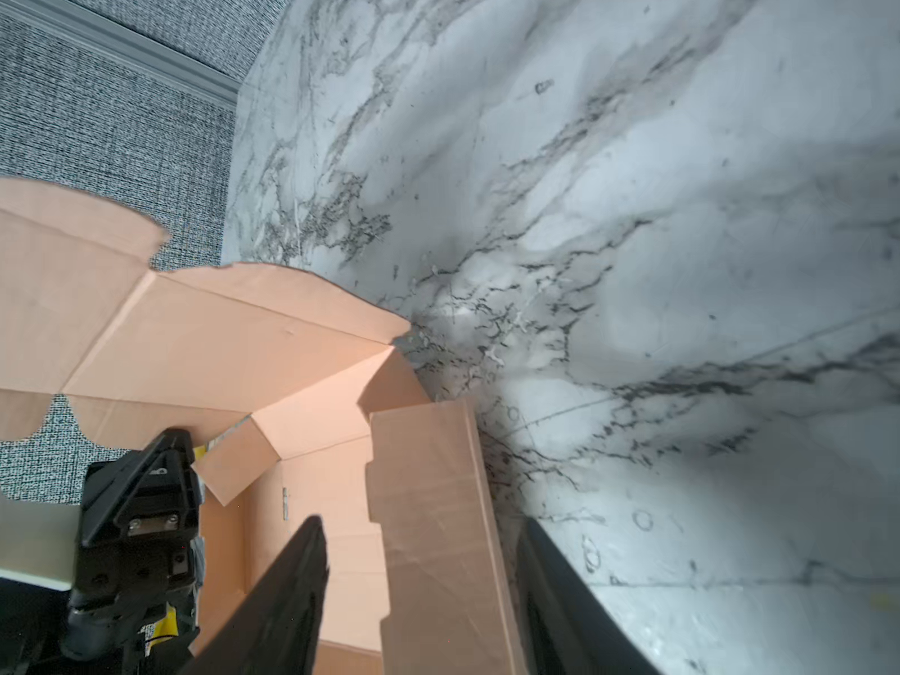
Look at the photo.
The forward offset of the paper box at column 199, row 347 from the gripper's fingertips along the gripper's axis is 7.9 cm.
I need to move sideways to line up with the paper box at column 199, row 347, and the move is 9.8 cm left.
